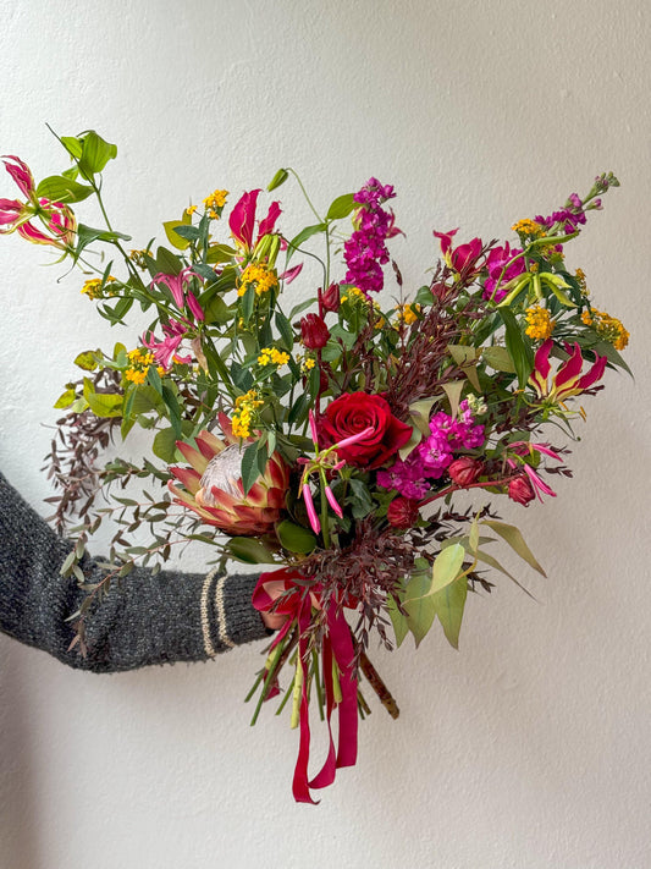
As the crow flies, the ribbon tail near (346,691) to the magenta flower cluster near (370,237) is 1.8 ft.
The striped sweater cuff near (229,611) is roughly 0.3 ft across.
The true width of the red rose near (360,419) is 0.3 ft.
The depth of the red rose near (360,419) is 4.1 ft.
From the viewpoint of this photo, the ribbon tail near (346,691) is 4.8 ft away.
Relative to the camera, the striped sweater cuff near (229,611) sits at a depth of 5.0 ft.
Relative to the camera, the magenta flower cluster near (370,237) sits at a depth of 4.5 ft.
